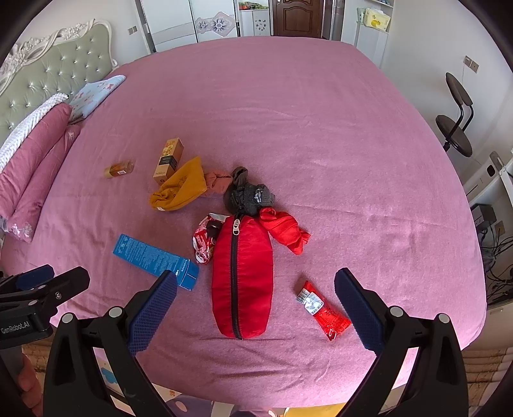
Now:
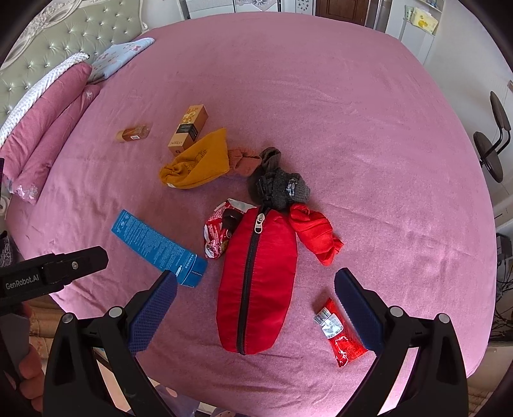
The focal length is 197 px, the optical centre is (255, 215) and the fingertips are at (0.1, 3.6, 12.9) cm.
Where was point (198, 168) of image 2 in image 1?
[182, 192]
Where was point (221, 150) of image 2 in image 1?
[198, 175]
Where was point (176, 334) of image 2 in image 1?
[180, 335]
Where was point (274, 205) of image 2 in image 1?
[247, 212]
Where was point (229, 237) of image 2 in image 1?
[214, 244]
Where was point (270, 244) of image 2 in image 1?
[247, 243]
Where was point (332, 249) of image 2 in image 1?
[300, 239]
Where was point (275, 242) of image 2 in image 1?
[251, 241]
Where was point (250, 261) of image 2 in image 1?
[234, 259]
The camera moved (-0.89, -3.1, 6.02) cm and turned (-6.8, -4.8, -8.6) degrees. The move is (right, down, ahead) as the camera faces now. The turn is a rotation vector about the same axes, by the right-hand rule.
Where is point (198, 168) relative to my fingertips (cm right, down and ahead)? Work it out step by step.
Match in image 1: (182, 192)
Lens distortion: small
Corrected for the turn = (182, 192) rotated by (6.8, 4.8, 8.6) degrees = (205, 159)
Parallax in y = 159 − 168 = -9 px, too small to triangulate
Depth ≈ 26.6 cm
Right of the camera ≈ -8.0 cm
Down from the camera ≈ -6.7 cm
From the fingertips = (right, down, depth) − fingertips = (-8.0, -6.7, 26.6) − (0.1, 3.6, 12.9) = (-8.1, -10.3, 13.7) cm
If I closed now, would that point be between the fingertips? no
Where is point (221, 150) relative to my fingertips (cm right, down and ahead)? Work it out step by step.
Match in image 1: (198, 175)
Lens distortion: small
Corrected for the turn = (198, 175) rotated by (6.8, 4.8, 8.6) degrees = (222, 144)
Parallax in y = 144 − 150 = -6 px, too small to triangulate
Depth ≈ 26.6 cm
Right of the camera ≈ -4.8 cm
Down from the camera ≈ -9.2 cm
From the fingertips = (right, down, depth) − fingertips = (-4.8, -9.2, 26.6) − (0.1, 3.6, 12.9) = (-4.9, -12.8, 13.7) cm
If I closed now, would that point be between the fingertips? no
